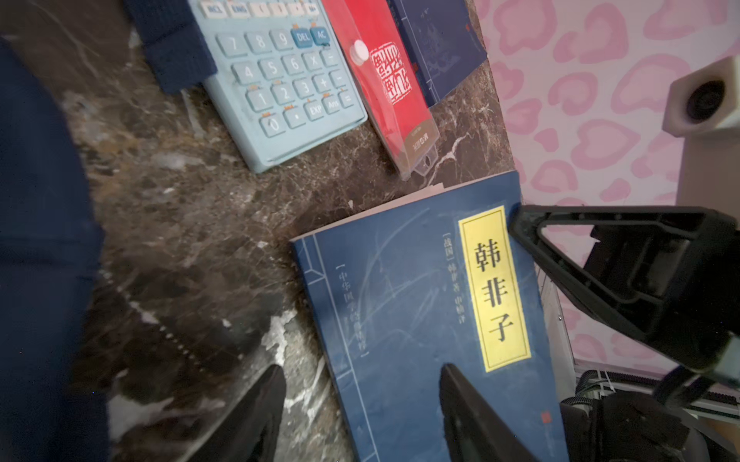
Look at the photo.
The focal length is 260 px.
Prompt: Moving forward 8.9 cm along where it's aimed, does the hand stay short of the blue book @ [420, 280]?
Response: No.

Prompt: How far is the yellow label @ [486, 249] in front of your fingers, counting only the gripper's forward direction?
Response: About 65 mm.

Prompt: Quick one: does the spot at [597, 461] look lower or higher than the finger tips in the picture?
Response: Lower.

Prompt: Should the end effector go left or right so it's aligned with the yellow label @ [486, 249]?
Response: Right.

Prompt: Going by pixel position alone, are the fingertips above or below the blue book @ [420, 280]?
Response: Below.

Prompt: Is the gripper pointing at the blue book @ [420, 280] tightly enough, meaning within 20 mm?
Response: No.

